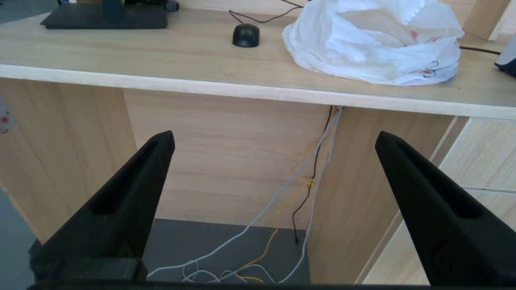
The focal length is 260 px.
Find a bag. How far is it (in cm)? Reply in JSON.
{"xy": [382, 53], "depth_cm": 32.1}
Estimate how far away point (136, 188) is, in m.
0.088
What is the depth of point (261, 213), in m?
1.200
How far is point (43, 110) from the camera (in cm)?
59.1
